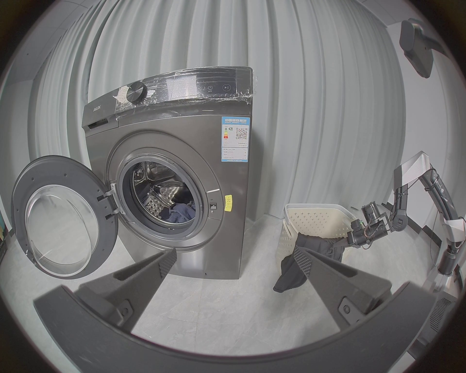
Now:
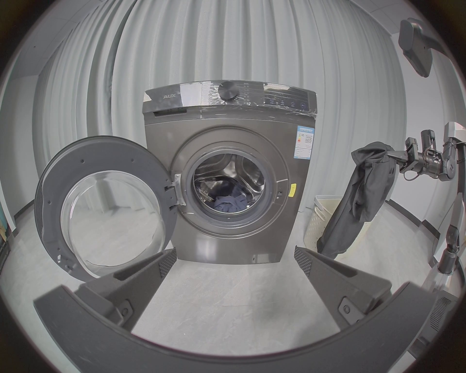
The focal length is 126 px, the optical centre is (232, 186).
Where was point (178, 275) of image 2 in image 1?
hidden
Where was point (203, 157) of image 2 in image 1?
[126, 166]
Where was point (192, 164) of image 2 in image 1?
[120, 173]
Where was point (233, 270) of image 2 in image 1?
[187, 282]
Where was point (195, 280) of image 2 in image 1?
hidden
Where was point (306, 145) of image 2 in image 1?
[239, 142]
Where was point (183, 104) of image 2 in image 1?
[105, 114]
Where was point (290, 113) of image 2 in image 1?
[206, 101]
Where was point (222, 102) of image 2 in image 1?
[131, 106]
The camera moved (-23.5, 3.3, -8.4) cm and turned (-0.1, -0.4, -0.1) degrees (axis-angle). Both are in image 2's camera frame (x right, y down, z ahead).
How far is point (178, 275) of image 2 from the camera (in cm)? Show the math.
Match in image 1: hidden, so can't triangulate
Estimated depth ≈ 56.6 cm
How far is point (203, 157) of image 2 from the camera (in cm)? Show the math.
Match in image 1: (126, 166)
Lens distortion: too large to triangulate
Estimated depth ≈ 40.9 cm
